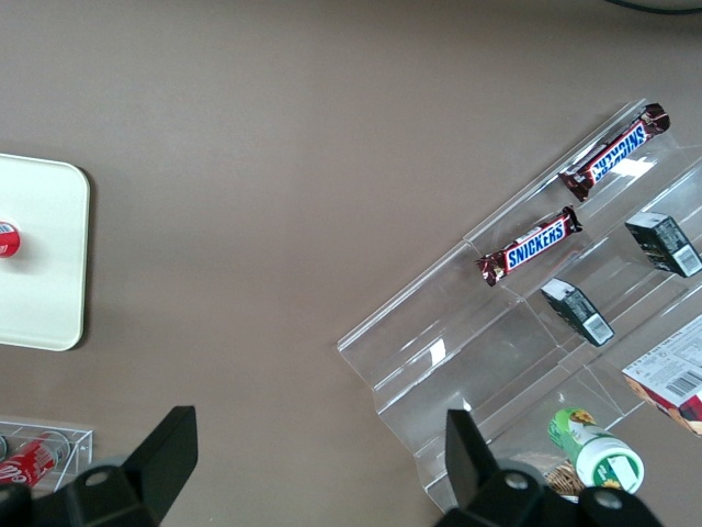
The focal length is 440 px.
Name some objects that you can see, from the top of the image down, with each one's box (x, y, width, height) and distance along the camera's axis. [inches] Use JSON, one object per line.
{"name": "clear plastic display rack", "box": [338, 100, 364, 411], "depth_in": 23.6}
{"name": "chocolate bar", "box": [476, 206, 105, 81], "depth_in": 20.9}
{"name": "clear plastic bin", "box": [529, 224, 157, 136], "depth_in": 23.4}
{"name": "small black box", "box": [541, 279, 73, 68], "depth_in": 18.4}
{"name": "clear plastic bin", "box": [378, 302, 187, 150], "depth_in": 24.1}
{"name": "clear plastic bin", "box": [490, 369, 135, 104], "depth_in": 23.6}

